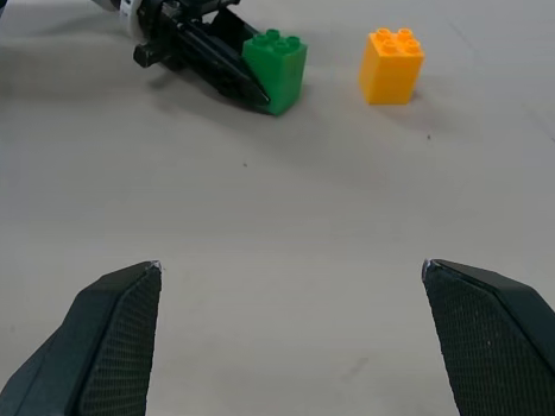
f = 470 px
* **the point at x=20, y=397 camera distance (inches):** 2.3
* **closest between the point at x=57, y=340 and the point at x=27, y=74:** point at x=57, y=340
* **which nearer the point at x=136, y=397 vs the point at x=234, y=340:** point at x=136, y=397
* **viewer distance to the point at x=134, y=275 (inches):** 3.4
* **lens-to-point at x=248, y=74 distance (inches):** 11.8
